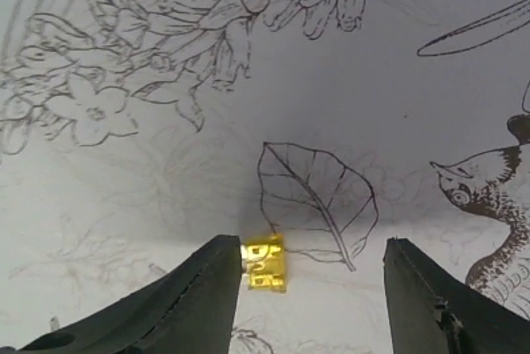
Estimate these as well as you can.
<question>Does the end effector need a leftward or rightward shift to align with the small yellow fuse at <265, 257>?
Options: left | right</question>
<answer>left</answer>
